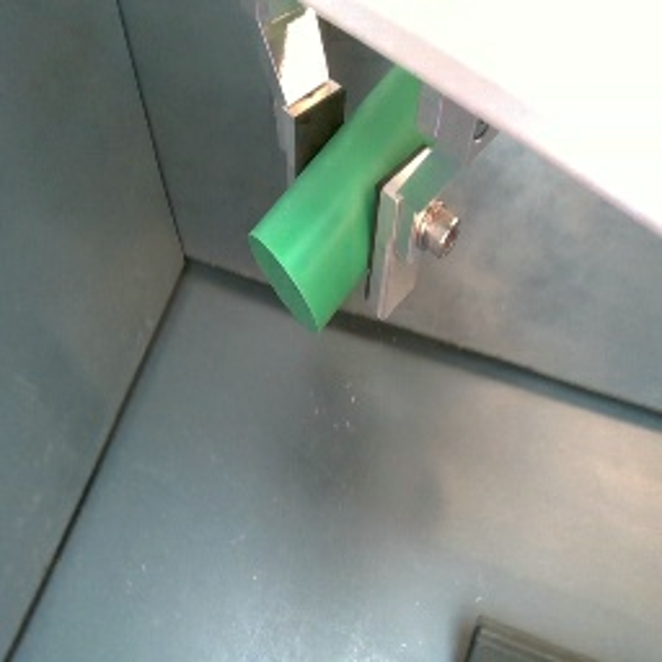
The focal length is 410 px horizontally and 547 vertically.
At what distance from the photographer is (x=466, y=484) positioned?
233mm

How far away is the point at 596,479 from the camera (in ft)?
0.775

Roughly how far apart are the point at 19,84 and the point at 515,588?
32.9cm

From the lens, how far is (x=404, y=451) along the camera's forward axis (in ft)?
0.785

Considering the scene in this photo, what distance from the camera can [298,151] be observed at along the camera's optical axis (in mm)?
142

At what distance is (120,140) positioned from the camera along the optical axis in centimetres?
25.0

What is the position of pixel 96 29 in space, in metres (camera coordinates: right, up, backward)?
(-0.139, 0.140, -0.246)

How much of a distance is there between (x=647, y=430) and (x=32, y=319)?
358mm

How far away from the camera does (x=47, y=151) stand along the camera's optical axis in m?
0.218

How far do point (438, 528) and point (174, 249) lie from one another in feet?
0.694

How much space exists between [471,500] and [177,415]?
0.579ft

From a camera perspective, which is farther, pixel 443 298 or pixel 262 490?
pixel 443 298

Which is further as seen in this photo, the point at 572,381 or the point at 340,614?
the point at 572,381

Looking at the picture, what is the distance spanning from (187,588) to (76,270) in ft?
0.470

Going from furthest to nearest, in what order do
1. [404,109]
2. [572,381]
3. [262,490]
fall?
[572,381] > [262,490] > [404,109]

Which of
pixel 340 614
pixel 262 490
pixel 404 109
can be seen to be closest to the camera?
pixel 404 109

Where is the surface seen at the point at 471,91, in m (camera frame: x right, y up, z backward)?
(0.026, 0.031, -0.069)

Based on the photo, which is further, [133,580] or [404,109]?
[133,580]

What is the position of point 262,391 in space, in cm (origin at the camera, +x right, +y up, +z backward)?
(-3.8, -2.7, -25.1)

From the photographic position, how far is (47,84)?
0.727 feet

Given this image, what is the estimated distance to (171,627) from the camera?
0.655 ft

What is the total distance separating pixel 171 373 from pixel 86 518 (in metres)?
0.075

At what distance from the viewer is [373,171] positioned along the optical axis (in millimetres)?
135
